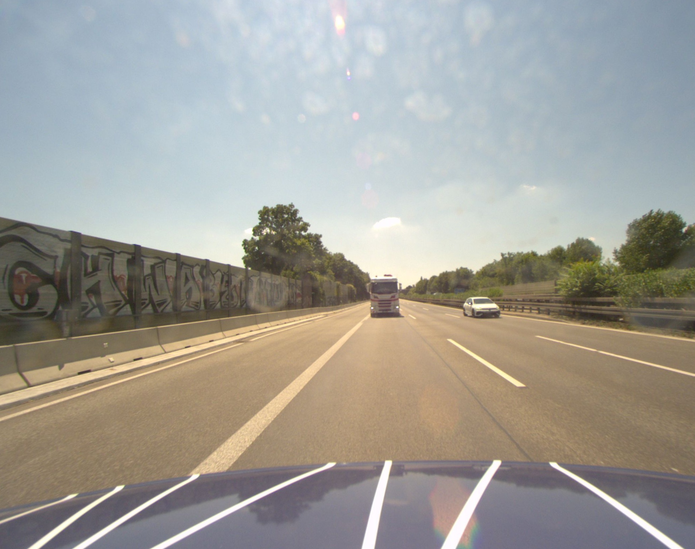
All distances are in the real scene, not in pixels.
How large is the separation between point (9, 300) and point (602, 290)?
67.1 ft

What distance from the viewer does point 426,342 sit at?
37.8 ft

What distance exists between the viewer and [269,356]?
10.0 m

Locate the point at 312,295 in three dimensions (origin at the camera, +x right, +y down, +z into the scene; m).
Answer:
(-3.44, 2.28, 34.38)

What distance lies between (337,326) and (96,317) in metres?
11.9

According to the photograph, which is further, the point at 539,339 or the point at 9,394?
the point at 539,339

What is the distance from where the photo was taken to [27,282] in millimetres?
8080

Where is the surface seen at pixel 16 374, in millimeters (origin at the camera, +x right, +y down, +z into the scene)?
(-5843, 1825, 6438)

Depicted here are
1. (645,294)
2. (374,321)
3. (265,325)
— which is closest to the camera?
(645,294)

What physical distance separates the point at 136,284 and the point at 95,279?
1.41m

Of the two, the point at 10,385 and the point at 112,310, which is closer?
the point at 10,385

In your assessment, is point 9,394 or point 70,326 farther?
point 70,326

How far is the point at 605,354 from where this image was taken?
7.90 meters

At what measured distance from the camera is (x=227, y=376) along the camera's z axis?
24.8 feet

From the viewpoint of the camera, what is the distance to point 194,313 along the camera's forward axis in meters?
13.9

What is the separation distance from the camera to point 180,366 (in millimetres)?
9123

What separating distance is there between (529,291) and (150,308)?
6879 centimetres

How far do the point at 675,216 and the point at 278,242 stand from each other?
55.4m

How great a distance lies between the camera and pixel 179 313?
42.7 ft

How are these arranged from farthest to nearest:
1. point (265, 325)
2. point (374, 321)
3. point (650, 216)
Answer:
point (650, 216) → point (374, 321) → point (265, 325)

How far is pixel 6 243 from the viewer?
7.75 m

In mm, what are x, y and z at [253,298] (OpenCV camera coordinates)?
(-5375, 1477, 19816)

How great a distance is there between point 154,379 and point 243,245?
33.0m
